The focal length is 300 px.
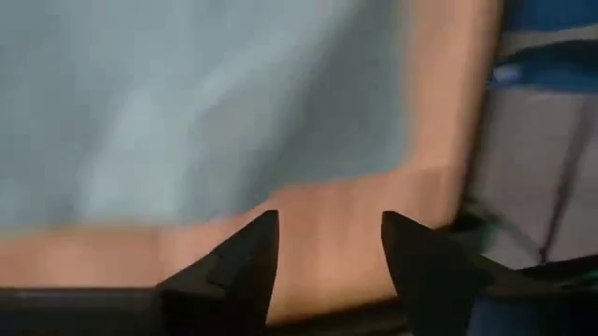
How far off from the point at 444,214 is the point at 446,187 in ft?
0.07

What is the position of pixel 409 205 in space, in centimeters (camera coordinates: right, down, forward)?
(7.3, 2.3, 20.4)

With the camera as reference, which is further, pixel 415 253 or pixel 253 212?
pixel 253 212

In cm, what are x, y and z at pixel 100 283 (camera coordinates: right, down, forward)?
(-10.4, 5.8, 15.4)

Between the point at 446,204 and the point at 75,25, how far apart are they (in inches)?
9.07

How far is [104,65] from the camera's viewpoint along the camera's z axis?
0.13m

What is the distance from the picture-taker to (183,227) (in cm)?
16.0

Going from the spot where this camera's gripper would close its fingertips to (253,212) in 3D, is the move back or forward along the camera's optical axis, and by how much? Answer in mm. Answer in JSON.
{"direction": "forward", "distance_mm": 61}

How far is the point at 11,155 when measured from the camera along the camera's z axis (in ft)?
0.42

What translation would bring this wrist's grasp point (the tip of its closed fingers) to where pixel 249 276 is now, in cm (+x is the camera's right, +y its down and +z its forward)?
(-2.2, 0.5, -4.2)

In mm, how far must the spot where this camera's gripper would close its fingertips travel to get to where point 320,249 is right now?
88

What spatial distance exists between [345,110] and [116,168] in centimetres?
11.9

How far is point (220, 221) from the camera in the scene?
165 mm

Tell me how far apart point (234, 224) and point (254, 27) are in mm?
102

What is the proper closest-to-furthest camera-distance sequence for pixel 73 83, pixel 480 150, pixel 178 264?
pixel 73 83
pixel 178 264
pixel 480 150

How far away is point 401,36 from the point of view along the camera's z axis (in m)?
0.17

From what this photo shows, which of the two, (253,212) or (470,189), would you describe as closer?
(253,212)

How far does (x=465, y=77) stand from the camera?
18.7 centimetres

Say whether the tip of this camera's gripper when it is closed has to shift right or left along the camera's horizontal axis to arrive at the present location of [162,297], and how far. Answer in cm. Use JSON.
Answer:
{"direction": "left", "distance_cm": 2.6}

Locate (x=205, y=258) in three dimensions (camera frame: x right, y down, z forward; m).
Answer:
(-0.022, 0.020, 0.068)

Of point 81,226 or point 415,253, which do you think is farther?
point 81,226

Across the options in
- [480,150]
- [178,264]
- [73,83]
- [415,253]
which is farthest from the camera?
[480,150]

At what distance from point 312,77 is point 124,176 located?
0.344 feet

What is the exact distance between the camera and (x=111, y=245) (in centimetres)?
15.1

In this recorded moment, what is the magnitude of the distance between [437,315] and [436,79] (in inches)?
5.94

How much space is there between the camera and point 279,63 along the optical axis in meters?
0.15

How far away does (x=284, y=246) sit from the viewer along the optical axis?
18.3 cm
